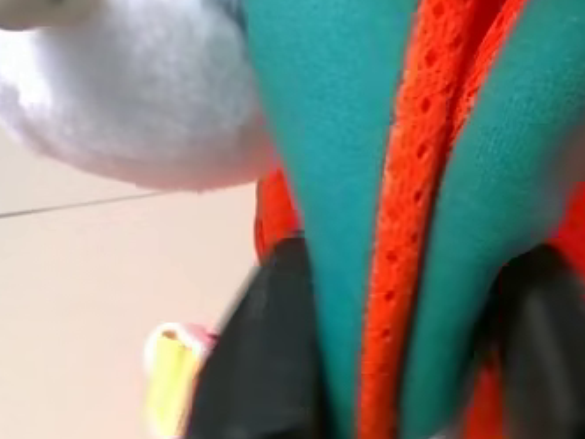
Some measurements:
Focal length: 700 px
i need the depth for the point at (x=177, y=62)
=> It's about 10.5 centimeters away.
Estimate the distance from the camera to the point at (x=138, y=381).
=> Somewhere near 29.9 centimeters.
Can you tell how far the point at (x=451, y=424) is from the camera?
=> Maybe 9.9 centimeters.
From this vantage point, how far off is the point at (x=76, y=50)?
=> It's roughly 10.2 centimeters from the lens.
Estimate, in the real 3D scene, the distance from the point at (x=451, y=424) to the point at (x=515, y=170).
=> Estimated: 4.2 centimeters.
Report the depth value at the point at (x=231, y=383).
=> I'd say 8.3 centimeters.
